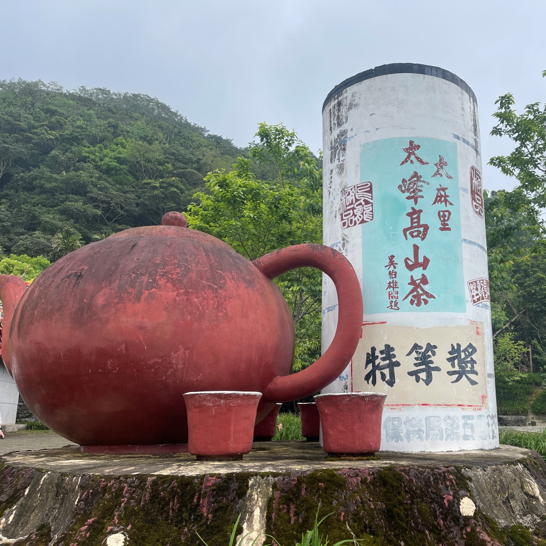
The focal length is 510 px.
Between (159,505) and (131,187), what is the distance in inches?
1504

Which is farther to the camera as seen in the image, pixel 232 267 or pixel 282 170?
pixel 282 170

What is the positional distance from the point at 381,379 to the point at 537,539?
1552 mm

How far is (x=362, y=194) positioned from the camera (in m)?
4.53

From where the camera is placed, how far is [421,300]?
163 inches

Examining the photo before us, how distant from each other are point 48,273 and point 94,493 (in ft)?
6.49

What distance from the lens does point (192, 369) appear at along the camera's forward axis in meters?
3.41

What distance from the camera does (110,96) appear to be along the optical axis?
63562 mm

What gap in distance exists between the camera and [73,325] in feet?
11.3

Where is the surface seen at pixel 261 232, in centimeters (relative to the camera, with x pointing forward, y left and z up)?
(1048, 23, 83)

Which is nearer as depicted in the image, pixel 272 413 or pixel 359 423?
pixel 359 423

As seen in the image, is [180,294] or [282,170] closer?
[180,294]

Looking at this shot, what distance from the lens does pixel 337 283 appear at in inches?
156

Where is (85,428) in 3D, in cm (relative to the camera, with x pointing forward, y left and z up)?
(363, 133, -110)

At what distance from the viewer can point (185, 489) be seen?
2375mm

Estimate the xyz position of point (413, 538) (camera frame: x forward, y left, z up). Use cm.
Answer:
(238, -65, -123)

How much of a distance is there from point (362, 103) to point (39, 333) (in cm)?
336

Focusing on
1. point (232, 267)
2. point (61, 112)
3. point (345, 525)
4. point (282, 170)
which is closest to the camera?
point (345, 525)

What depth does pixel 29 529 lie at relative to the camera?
2.56 meters

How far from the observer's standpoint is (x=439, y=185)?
14.4 feet

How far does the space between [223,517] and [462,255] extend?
2961 mm

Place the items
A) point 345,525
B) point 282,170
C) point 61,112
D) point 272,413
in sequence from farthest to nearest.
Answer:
point 61,112
point 282,170
point 272,413
point 345,525

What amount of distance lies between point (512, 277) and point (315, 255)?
25067 millimetres
